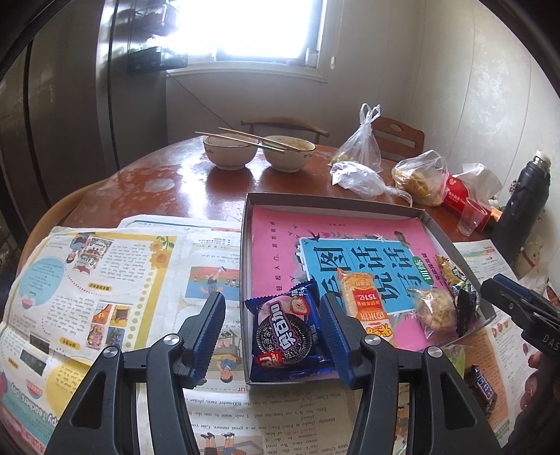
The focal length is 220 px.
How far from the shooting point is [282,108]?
1146mm

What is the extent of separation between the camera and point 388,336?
14.5cm

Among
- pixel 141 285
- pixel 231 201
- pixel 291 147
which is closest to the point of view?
pixel 141 285

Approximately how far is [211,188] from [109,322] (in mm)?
271

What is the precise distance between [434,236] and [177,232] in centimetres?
38.8

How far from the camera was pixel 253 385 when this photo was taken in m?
0.104

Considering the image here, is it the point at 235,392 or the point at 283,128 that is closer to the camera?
the point at 235,392

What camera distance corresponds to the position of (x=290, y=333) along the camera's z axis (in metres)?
0.128

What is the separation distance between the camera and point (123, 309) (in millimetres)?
161

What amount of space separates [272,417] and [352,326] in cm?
10.7

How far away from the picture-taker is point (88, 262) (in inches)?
7.46

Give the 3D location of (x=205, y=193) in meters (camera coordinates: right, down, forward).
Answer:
(-0.124, -0.058, 0.347)

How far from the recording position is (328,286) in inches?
8.39

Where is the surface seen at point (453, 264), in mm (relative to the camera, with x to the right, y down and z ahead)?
(233, 45, 222)

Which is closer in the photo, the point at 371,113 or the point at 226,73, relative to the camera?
the point at 371,113

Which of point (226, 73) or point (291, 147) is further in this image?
point (226, 73)

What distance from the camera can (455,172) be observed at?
86.5cm

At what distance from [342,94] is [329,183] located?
1.013m

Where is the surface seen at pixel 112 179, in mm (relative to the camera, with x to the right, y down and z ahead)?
(-359, -110, 362)

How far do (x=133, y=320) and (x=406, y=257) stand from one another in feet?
1.088

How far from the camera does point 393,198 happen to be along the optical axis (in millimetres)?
368

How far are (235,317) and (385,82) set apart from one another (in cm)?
150.7

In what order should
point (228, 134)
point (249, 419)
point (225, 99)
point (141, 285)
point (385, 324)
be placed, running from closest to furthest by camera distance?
point (249, 419) < point (385, 324) < point (141, 285) < point (228, 134) < point (225, 99)
